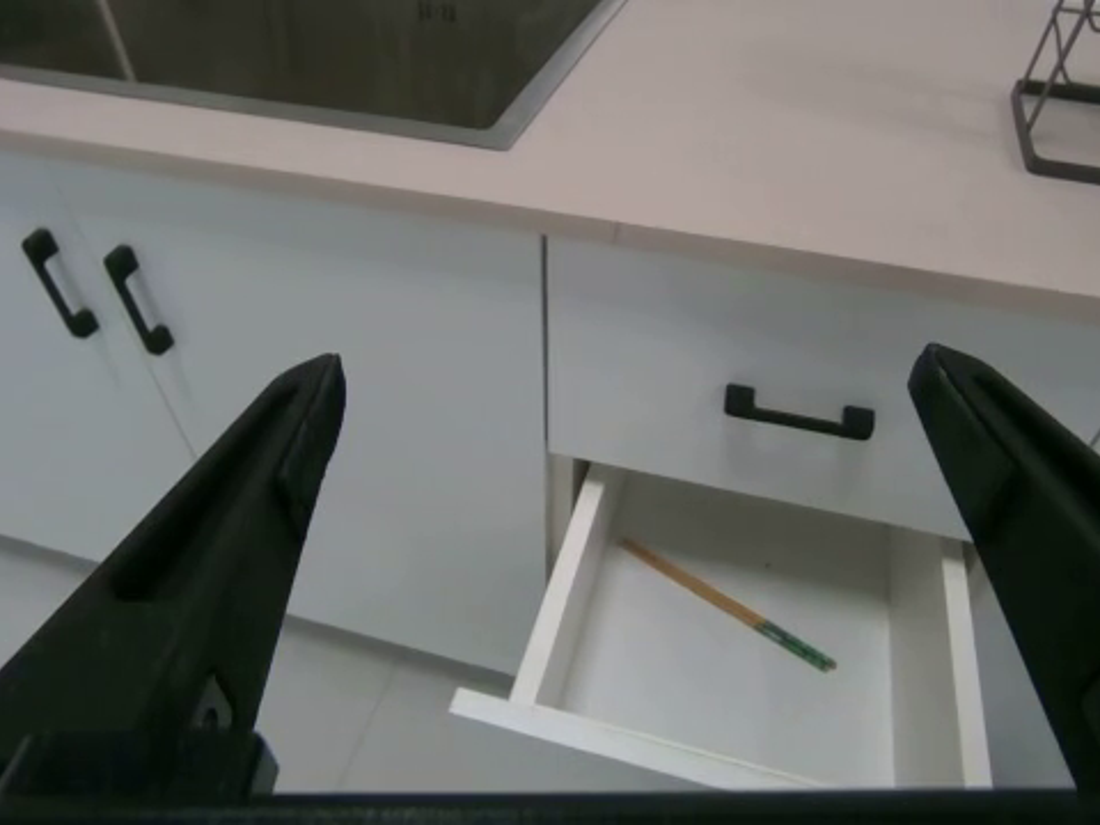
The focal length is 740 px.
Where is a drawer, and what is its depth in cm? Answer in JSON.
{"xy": [656, 688], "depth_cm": 67.6}
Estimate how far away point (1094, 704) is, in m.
0.086
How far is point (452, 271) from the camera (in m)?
0.523
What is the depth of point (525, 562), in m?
0.742
